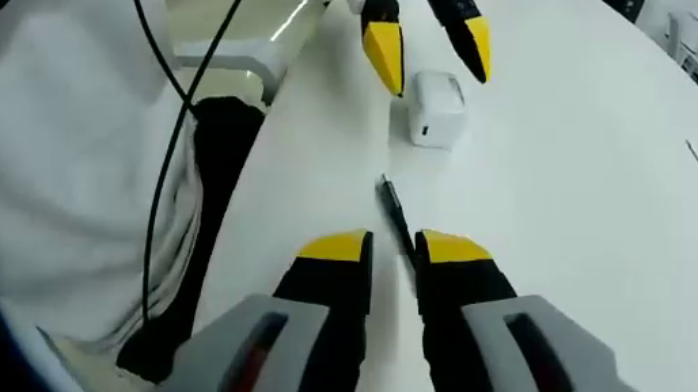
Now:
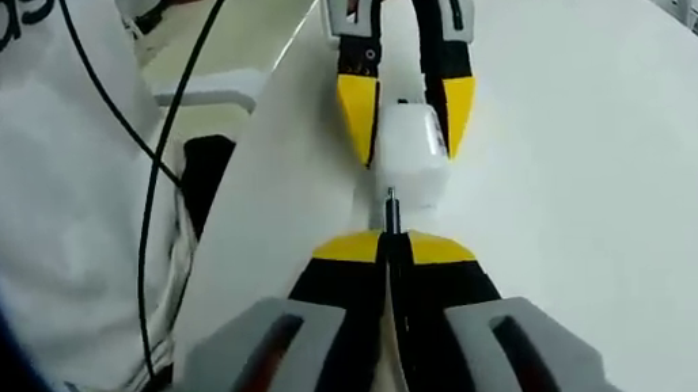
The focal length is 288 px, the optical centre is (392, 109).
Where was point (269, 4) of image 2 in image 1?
out of view
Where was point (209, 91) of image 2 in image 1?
[232, 56]
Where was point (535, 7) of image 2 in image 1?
[532, 20]
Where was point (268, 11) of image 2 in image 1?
out of view
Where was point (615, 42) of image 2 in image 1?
[600, 60]
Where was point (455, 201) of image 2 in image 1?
[461, 157]
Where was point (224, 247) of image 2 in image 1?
[264, 179]
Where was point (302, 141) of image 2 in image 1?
[335, 99]
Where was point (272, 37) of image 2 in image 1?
[269, 18]
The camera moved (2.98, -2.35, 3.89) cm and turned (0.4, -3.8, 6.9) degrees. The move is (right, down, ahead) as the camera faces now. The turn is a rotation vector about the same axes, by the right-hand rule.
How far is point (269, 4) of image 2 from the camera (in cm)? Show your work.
In image 1: out of view, so can't triangulate
Depth by eye ≈ 257.9 cm
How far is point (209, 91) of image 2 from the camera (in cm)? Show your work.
In image 1: (232, 56)
Lens distortion: too large to triangulate
Depth by eye ≈ 35.0 cm
